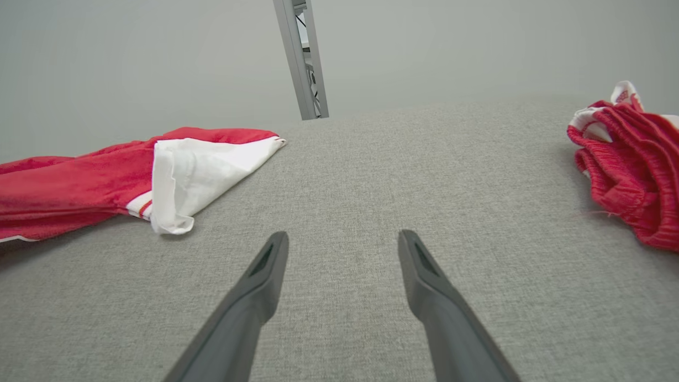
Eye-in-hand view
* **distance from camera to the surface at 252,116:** 25.5 inches
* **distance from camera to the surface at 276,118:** 25.7 inches
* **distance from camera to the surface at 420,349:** 4.9 inches
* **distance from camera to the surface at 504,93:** 24.1 inches
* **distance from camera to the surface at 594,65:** 22.2 inches
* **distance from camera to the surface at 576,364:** 4.4 inches
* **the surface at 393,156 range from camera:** 10.0 inches
